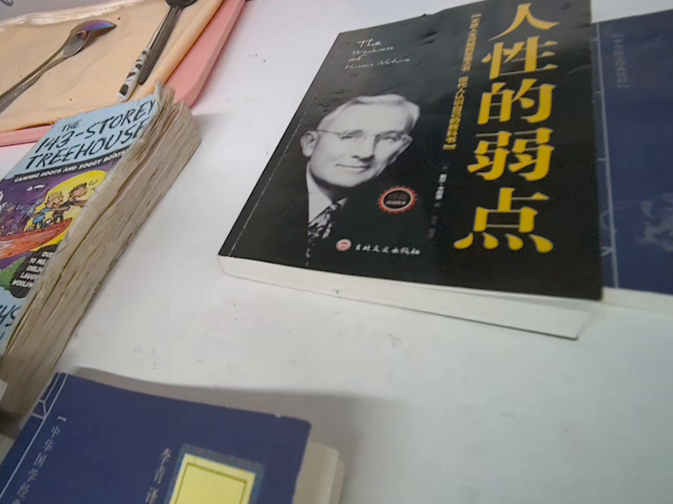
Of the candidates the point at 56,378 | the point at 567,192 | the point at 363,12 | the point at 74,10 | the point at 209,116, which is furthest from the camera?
the point at 74,10

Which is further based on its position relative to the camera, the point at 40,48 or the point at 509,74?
the point at 40,48

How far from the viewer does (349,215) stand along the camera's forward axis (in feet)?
0.618

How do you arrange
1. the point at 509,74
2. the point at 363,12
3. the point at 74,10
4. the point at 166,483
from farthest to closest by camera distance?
1. the point at 74,10
2. the point at 363,12
3. the point at 509,74
4. the point at 166,483

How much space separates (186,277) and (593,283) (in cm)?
16.3

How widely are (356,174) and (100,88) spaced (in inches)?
10.17

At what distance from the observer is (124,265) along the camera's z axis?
0.207 meters

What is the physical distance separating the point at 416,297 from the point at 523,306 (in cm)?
3.3

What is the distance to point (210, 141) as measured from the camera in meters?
0.273

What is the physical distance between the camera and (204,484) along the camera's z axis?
0.104 meters

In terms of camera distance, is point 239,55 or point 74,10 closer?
point 239,55

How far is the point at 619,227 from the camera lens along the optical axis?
16.6cm

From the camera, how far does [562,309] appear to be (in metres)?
0.151

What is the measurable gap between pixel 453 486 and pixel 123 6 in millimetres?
534

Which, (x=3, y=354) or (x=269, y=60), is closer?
(x=3, y=354)

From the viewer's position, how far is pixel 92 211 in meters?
0.194

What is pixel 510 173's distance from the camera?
19.1cm

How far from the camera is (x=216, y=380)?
0.157m

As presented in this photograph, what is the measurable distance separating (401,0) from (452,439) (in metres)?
0.334

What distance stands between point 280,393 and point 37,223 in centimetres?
16.2

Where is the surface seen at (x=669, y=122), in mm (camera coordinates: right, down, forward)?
(125, -46, 198)

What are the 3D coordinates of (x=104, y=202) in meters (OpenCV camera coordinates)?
(-0.125, -0.025, 0.201)

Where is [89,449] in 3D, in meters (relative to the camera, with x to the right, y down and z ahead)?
(-0.081, 0.061, 0.116)
